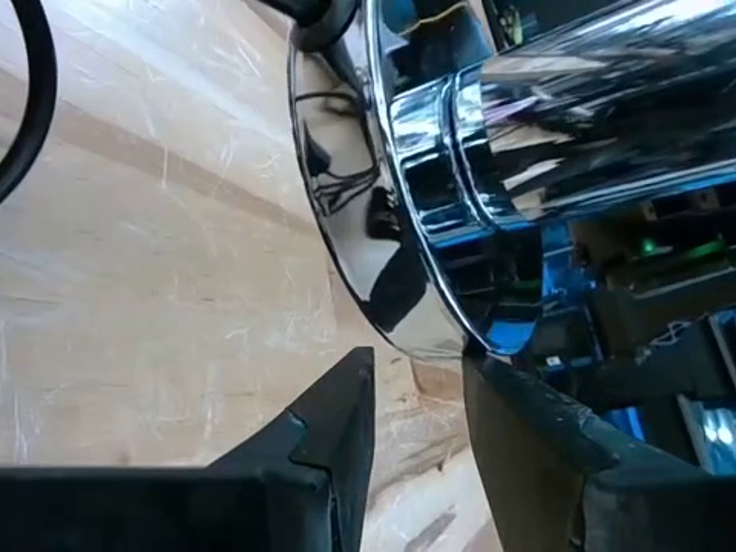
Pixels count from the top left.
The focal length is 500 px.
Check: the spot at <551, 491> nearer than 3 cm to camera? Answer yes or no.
no

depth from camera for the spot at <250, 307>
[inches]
7.5

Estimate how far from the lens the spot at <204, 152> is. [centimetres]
19.0

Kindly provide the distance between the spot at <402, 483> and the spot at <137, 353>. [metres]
0.169

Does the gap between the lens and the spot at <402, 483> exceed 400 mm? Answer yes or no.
no

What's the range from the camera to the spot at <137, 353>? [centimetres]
13.9

